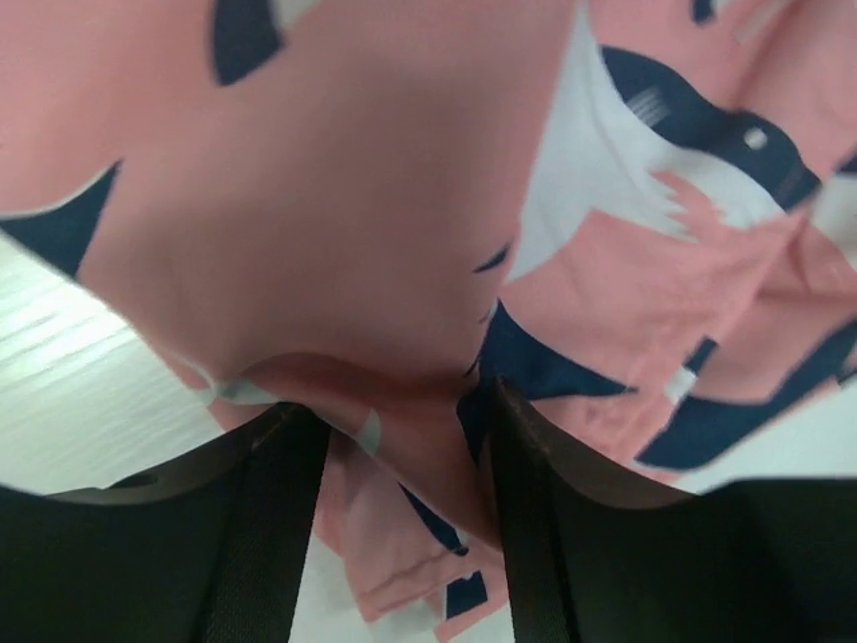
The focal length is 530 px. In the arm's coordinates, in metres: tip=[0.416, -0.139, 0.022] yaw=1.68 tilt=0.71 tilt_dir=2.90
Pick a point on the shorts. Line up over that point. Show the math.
Shorts: at (402, 268)
Going straight down, the gripper lands at: (406, 376)
Gap right in the picture ~ -0.005 m
Gap up in the picture ~ 0.034 m
Picture right, in the arm's axes = (cos(yaw), sin(yaw)) = (cos(1.68), sin(1.68)) = (-0.109, 0.994)
Picture up, in the arm's axes = (-sin(yaw), cos(yaw)) = (-0.994, -0.109)
Move = gap right * picture right + gap up * picture up = -0.005 * (-0.109, 0.994) + 0.034 * (-0.994, -0.109) = (-0.033, -0.009) m
New position = tip + move = (0.416, -0.139) + (-0.033, -0.009) = (0.383, -0.148) m
Distance to move = sqrt((-0.033)**2 + (-0.009)**2) = 0.034 m
Lined up before moving (within 0.02 m)? 0.034 >= 0.02, so no
